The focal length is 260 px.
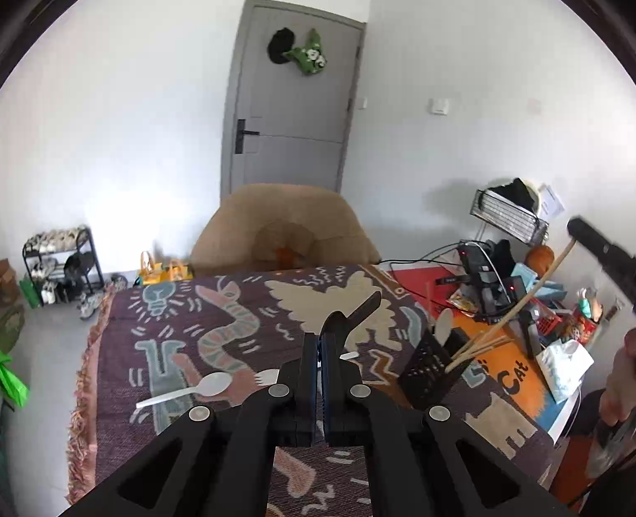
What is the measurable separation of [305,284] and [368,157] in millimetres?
1243

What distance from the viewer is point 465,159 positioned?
89.0cm

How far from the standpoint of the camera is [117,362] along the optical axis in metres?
0.300

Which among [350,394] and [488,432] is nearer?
[350,394]

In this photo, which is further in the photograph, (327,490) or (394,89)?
(394,89)

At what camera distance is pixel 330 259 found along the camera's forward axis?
77.7 cm

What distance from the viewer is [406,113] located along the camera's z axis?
3.816 ft

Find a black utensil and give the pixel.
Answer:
(353, 315)

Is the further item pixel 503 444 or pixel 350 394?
pixel 503 444

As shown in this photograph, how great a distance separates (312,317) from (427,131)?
3.541ft

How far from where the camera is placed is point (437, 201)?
3.517 feet

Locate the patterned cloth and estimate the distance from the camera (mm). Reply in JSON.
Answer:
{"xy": [170, 318], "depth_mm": 423}

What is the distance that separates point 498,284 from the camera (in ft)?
1.844

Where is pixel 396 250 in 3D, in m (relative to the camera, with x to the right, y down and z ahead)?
(0.436, -0.045, 1.372)

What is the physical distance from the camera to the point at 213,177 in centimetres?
153.2

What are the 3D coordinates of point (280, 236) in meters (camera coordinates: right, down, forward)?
(-0.114, -0.067, 0.774)

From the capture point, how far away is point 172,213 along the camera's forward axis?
1.520 m

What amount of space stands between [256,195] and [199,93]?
3.593 feet

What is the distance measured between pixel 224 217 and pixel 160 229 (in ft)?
3.828
